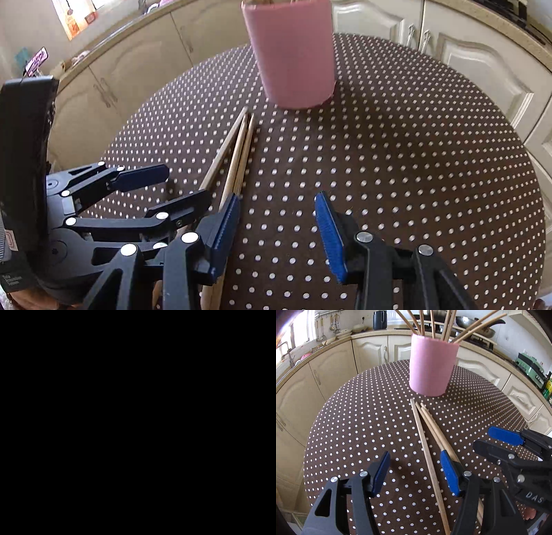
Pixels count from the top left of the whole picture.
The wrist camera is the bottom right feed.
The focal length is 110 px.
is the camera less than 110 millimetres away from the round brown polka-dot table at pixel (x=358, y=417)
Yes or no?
no
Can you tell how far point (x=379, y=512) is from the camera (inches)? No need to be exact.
Estimated at 3 inches.
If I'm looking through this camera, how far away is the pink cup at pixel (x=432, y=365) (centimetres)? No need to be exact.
14 centimetres.
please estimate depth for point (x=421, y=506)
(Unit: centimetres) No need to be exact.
Approximately 9 centimetres.
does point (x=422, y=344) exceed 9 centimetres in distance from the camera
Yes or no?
yes
